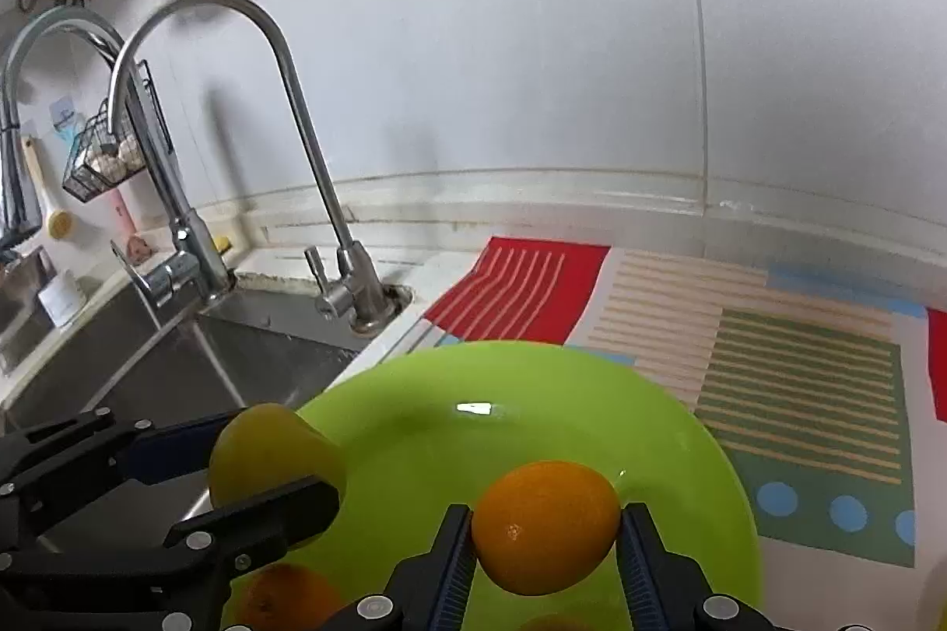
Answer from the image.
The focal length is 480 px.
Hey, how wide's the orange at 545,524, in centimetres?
3.6cm

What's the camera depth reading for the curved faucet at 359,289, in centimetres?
31.5cm

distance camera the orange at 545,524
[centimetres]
10.5cm

